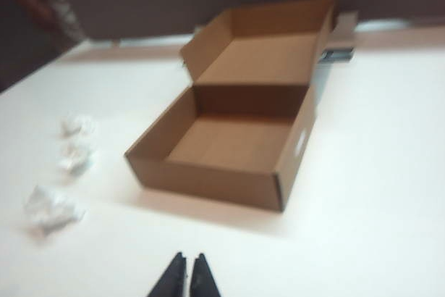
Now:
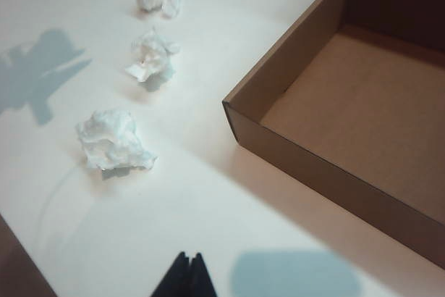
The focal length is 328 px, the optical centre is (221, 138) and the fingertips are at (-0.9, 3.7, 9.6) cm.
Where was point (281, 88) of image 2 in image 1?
[166, 151]
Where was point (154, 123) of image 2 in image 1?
[82, 193]
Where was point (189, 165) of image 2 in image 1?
[110, 209]
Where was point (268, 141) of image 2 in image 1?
[163, 172]
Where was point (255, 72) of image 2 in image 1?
[144, 135]
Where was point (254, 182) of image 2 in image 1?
[156, 204]
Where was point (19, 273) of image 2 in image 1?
out of view
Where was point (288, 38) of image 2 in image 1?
[162, 117]
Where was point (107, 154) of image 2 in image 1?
[47, 212]
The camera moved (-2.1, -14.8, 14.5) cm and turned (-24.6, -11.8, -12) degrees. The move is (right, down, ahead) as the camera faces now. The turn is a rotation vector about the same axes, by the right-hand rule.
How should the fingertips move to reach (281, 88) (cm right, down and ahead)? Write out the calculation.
Match in image 1: (166, 151)
Lens distortion: small
Without the rotation = (166, 151) rotated by (24.6, 11.8, 12) degrees = (247, -1)
Shift in y = -1 − 88 = -89 px
Pixels from centre = -1 − 138 = -139 px
Depth = (focal length × move down − pixels from centre × move ahead) / shift = (328 × (-14.8) − (-139) × 14.5) / (-89) = (-4854.4 − (-2015.5)) / (-89) = -2838.9 / (-89) = 31.9 cm
Right of the camera = (x − centre x) × depth / focal length = (281 − 221) × 31.9 / 328 = 5.8 cm
Down from the camera = (y − centre y) × depth / focal length = (88 − 138) × 31.9 / 328 = -4.9 cm
Offset = (right, down, depth) − fingertips = (5.8, -4.9, 31.9) − (-0.9, 3.7, 9.6) = (6.7, -8.6, 22.3) cm
Between the fingers? no
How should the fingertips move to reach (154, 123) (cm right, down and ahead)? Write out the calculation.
Match in image 1: (82, 193)
Lens distortion: small
Without the rotation = (82, 193) rotated by (24.6, 11.8, 12) degrees = (160, 28)
Shift in y = 28 − 123 = -95 px
Pixels from centre = 28 − 138 = -110 px
Depth = (focal length × move down − pixels from centre × move ahead) / shift = (328 × (-14.8) − (-110) × 14.5) / (-95) = (-4854.4 − (-1595)) / (-95) = -3259.4 / (-95) = 34.3 cm
Right of the camera = (x − centre x) × depth / focal length = (154 − 221) × 34.3 / 328 = -7.0 cm
Down from the camera = (y − centre y) × depth / focal length = (123 − 138) × 34.3 / 328 = -1.6 cm
Offset = (right, down, depth) − fingertips = (-7.0, -1.6, 34.3) − (-0.9, 3.7, 9.6) = (-6.1, -5.3, 24.7) cm
Between the fingers? no
